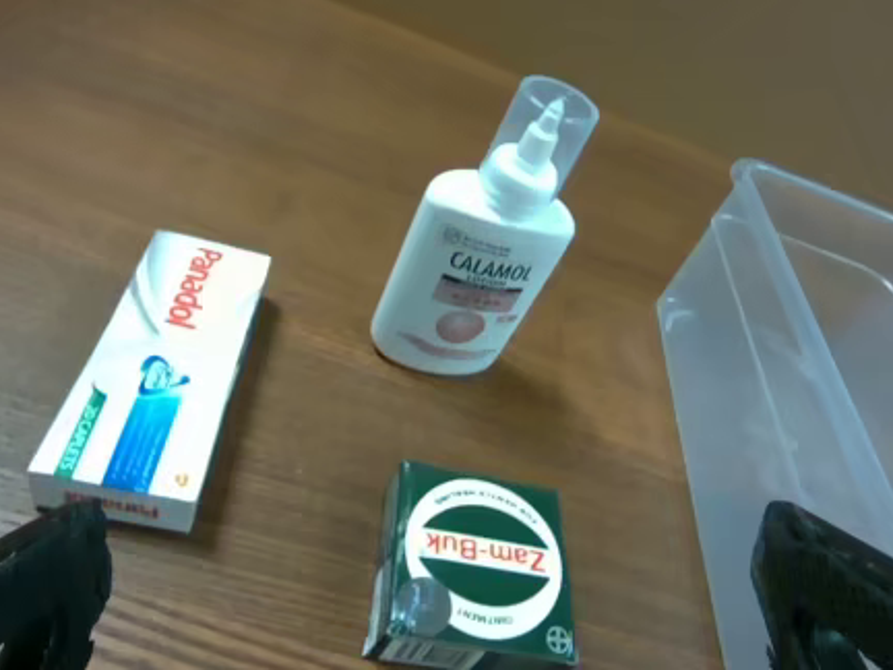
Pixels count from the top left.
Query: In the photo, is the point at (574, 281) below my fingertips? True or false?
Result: False.
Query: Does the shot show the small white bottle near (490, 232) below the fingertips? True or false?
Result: False.
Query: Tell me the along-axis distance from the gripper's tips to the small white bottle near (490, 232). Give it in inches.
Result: Close to 6.5 in.
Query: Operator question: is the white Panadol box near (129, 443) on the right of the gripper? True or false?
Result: false
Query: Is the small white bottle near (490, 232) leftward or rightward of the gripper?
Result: It's right for the small white bottle near (490, 232).
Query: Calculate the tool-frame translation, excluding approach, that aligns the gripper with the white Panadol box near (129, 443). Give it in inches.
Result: The sideways and vertical offset from the gripper's axis to the white Panadol box near (129, 443) is 3.9 in to the left and 2.5 in down.
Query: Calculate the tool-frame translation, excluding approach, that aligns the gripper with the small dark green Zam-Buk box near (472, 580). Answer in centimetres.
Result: The sideways and vertical offset from the gripper's axis to the small dark green Zam-Buk box near (472, 580) is 1.3 cm to the right and 10.7 cm down.
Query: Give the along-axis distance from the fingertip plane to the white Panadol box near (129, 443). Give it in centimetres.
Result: 10.3 cm in the pointing direction.
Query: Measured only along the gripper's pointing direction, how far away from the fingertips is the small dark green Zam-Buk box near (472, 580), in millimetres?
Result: The small dark green Zam-Buk box near (472, 580) is 86 mm ahead.
